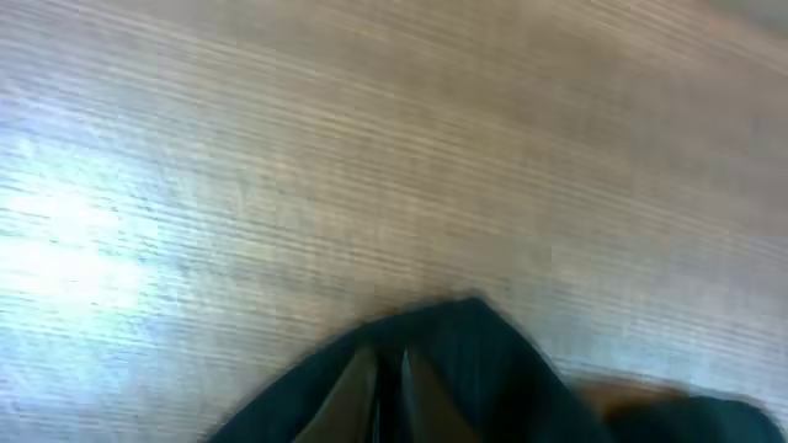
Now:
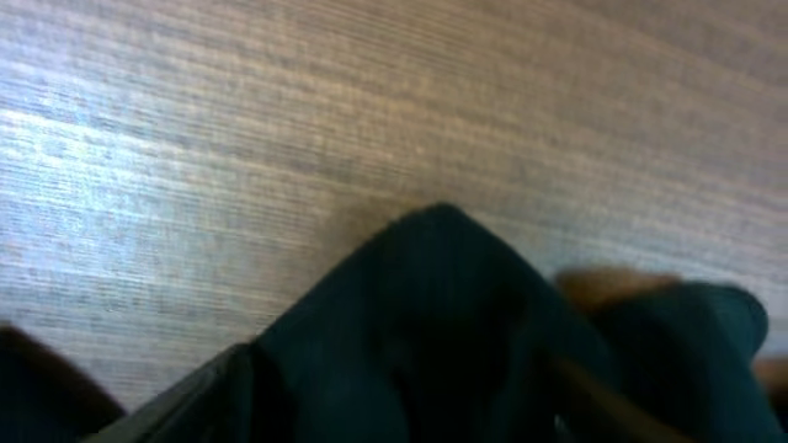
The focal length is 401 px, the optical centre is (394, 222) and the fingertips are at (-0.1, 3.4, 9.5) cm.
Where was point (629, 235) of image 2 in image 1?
[623, 343]
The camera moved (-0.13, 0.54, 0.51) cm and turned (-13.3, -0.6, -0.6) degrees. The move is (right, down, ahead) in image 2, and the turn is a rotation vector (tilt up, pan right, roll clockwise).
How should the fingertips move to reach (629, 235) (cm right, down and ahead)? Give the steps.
Same point in image 1: (623, 343)
Lens distortion: small, but the point shifts too little to triangulate reliably
Estimated depth ≈ 13.2 cm
Right of the camera = (x − centre x) × depth ÷ focal length = (629 − 394) × 13.2 ÷ 401 = 7.7 cm
Down from the camera = (y − centre y) × depth ÷ focal length = (235 − 222) × 13.2 ÷ 401 = 0.4 cm
Offset = (right, down, depth) − fingertips = (7.7, 0.4, 13.2) − (-0.1, 3.4, 9.5) = (7.8, -3.0, 3.7) cm
Would the fingertips close on that exact spot? no
